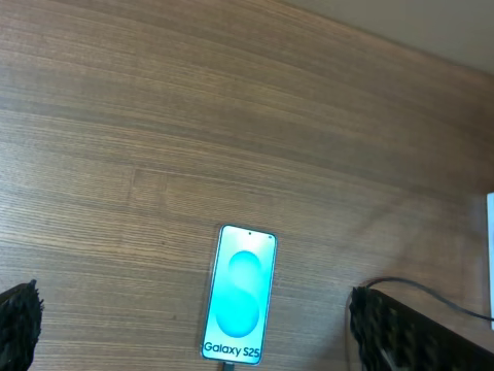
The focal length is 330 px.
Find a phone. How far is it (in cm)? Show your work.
Pixel: (244, 267)
Opposite edges: (210, 290), (268, 300)
Size in the image = √((268 − 210)² + (300 − 290)²) = 59 px
Actual size ≈ 6.8 cm
Distance = focal length × actual size / size in the image = 330 × 6.8 / 59 = 38.0 cm
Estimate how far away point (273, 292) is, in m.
0.394
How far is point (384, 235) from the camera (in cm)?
45.0
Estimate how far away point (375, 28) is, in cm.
50.3
